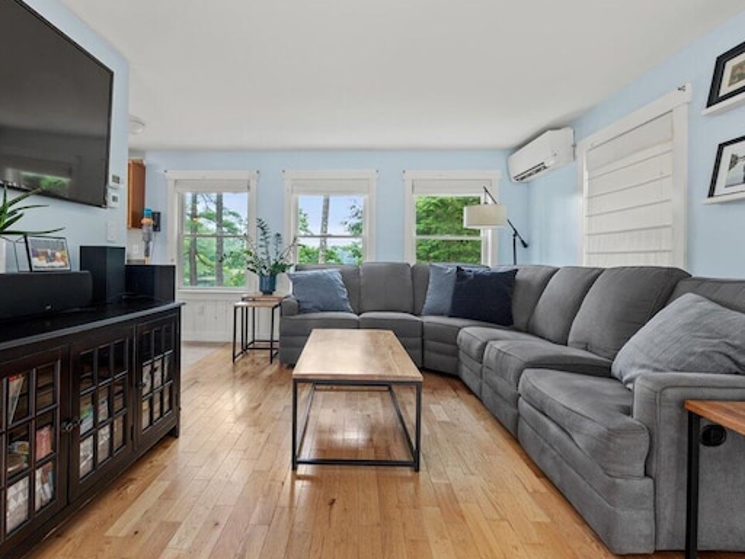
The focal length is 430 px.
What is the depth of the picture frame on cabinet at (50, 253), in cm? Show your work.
Edge pixels: (26, 253), (69, 253)
Real span ≈ 18.7 cm
Span in the image = 69 − 26 = 43 px
Distance = focal length × real span ÷ span in the image = 430 × 18.7 ÷ 43 = 187.0 cm
